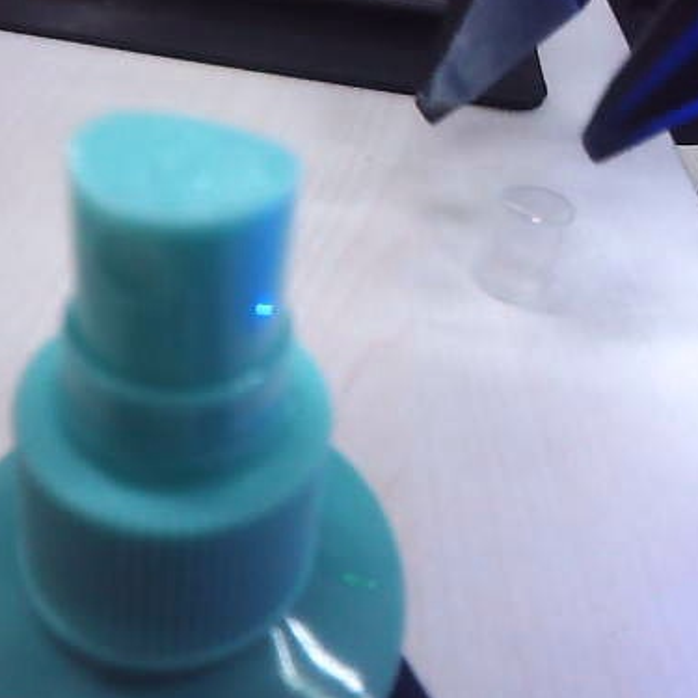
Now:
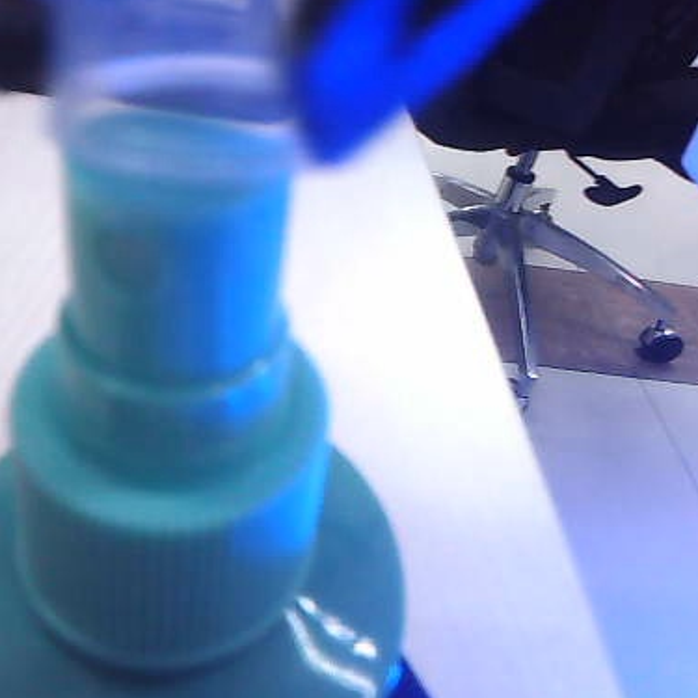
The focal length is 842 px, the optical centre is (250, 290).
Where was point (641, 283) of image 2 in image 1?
out of view
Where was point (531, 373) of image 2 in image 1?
out of view
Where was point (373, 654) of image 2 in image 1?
moved
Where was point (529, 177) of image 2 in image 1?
out of view
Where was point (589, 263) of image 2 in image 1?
out of view
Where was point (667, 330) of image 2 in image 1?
out of view
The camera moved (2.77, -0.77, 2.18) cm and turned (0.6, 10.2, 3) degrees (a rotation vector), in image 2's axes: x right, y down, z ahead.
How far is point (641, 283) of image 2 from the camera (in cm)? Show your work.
Match in image 1: out of view, so can't triangulate
Estimated depth ≈ 97.7 cm
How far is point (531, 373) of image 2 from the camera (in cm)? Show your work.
Match in image 1: out of view, so can't triangulate
Estimated depth ≈ 87.1 cm
